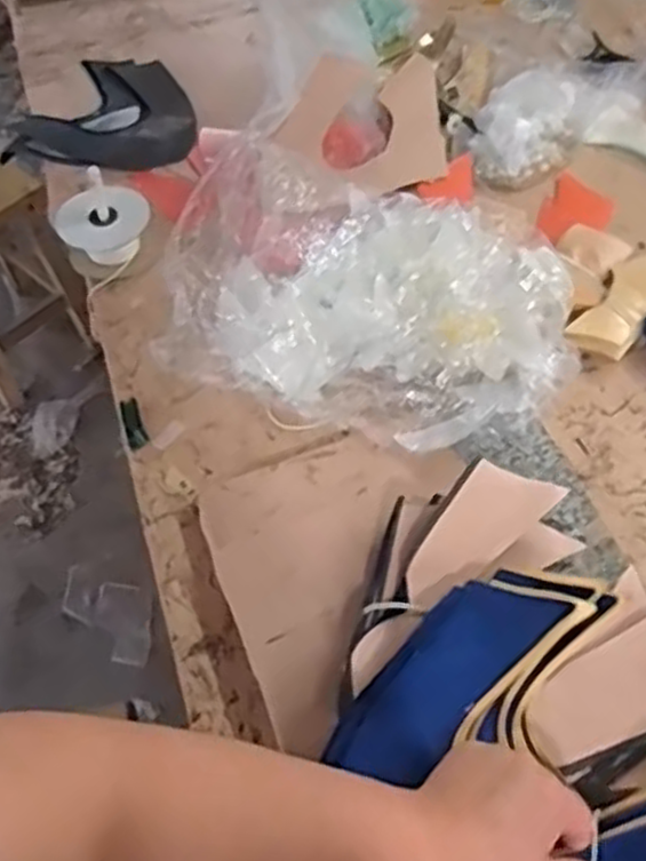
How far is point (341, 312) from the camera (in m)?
0.725
